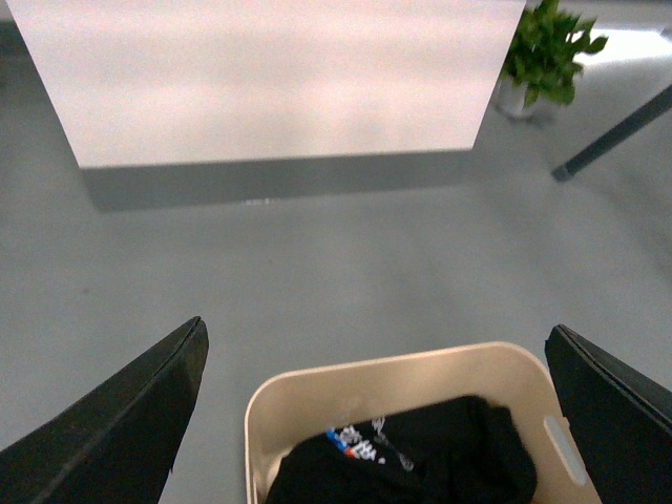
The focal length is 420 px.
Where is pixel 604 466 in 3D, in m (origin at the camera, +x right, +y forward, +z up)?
(0.053, 0.082, -0.041)

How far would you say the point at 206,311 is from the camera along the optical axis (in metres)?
0.784

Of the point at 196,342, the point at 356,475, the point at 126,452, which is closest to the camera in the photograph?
the point at 126,452

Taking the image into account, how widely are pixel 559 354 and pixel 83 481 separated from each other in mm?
96

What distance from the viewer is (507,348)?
523mm

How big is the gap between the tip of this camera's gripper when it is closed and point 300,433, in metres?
0.519

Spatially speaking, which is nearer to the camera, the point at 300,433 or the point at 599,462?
the point at 599,462

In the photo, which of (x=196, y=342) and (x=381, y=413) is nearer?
(x=196, y=342)

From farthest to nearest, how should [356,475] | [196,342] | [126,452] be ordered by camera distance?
[356,475] > [196,342] > [126,452]

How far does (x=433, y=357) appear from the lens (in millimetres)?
507

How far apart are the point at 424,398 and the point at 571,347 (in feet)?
1.760

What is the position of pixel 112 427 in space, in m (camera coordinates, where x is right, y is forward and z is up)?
(-0.036, 0.067, -0.027)

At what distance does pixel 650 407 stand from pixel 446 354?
454 millimetres

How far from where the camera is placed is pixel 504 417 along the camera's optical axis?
0.572 meters

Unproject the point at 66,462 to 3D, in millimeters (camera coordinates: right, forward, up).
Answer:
(-38, 59, -29)

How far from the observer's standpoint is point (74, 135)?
790 mm

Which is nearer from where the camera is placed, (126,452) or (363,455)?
(126,452)

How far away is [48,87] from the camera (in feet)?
2.351

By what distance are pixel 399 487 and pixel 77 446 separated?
0.575 meters

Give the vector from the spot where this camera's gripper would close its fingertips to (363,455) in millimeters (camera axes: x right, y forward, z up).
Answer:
(28, 474, -253)

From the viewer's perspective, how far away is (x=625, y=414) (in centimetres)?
7.6

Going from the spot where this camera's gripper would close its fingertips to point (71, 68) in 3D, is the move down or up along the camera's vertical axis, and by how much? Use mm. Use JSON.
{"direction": "up", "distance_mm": 340}

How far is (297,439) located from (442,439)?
7.98 inches

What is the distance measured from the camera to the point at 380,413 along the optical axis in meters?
0.591

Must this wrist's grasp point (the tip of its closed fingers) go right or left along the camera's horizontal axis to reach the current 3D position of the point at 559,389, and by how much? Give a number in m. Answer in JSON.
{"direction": "right", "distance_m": 0.041}

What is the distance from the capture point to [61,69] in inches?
27.59

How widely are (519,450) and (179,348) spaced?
1.898 ft
